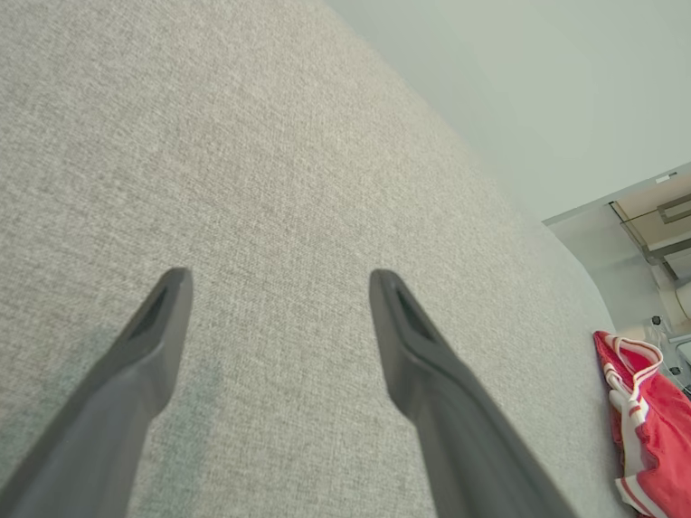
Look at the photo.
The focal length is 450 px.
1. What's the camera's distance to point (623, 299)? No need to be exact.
Roughly 2.81 meters from the viewpoint.
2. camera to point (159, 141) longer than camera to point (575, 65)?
No.
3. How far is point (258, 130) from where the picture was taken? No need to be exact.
The depth is 0.19 meters.
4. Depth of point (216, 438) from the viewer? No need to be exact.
That's 0.13 meters.
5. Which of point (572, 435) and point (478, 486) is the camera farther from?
The farther one is point (572, 435).
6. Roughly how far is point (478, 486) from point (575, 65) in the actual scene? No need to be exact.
Roughly 0.74 meters.
